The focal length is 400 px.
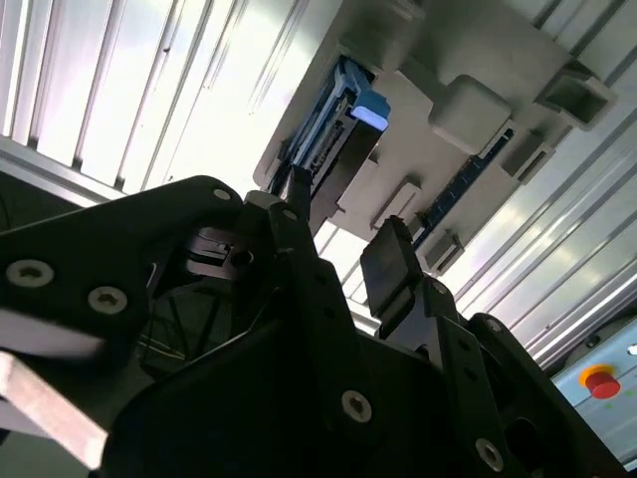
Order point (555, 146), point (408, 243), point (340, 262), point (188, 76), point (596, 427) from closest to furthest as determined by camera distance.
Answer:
point (408, 243), point (188, 76), point (555, 146), point (340, 262), point (596, 427)

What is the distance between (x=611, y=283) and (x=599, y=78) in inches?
8.94

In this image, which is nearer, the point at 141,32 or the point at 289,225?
the point at 289,225

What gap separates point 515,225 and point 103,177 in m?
0.395

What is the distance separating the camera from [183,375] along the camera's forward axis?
64 mm

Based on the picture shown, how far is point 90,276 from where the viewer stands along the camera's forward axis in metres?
0.066

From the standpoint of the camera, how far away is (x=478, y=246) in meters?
0.394

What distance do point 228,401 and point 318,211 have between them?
146 mm

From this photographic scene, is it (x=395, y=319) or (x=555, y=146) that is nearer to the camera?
(x=395, y=319)

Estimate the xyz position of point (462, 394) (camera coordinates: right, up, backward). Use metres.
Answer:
(0.028, -0.031, -0.076)

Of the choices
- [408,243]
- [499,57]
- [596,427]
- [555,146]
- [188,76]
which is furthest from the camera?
[596,427]

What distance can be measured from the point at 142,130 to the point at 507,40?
0.304m

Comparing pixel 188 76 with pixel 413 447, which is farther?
pixel 188 76

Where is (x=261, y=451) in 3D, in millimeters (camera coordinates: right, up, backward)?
(-8, -32, -59)

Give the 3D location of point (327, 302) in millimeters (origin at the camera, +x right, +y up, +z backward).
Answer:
(2, -14, -83)

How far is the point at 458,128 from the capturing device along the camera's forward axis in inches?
7.42

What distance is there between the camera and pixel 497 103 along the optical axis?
0.182 m

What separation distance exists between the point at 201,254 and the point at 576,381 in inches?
19.08

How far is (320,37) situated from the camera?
30.1 cm

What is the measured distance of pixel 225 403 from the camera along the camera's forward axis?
63 millimetres

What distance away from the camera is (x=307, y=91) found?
12.46 inches

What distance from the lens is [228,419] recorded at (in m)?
0.061

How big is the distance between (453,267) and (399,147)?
0.149 m
